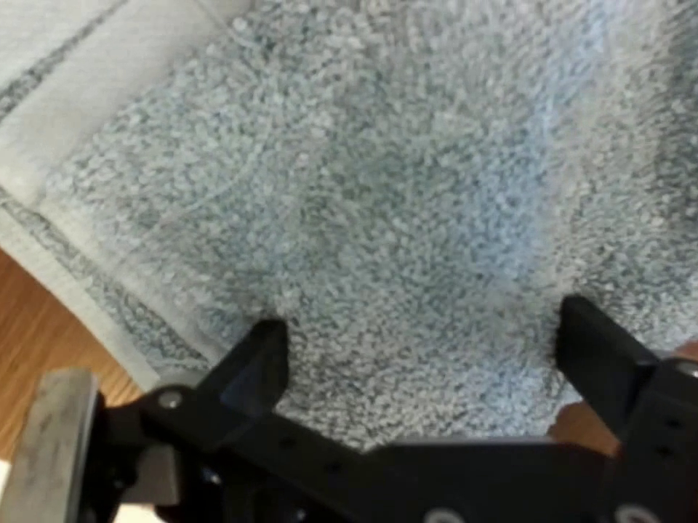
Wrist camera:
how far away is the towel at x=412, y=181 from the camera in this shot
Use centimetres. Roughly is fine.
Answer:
13cm
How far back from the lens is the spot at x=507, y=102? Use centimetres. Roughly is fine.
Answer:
13cm
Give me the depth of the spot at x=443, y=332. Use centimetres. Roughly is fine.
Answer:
15cm
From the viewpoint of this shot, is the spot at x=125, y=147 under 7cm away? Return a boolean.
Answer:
False
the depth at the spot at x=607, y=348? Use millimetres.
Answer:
127mm
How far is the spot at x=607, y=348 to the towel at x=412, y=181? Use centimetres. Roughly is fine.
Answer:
6cm
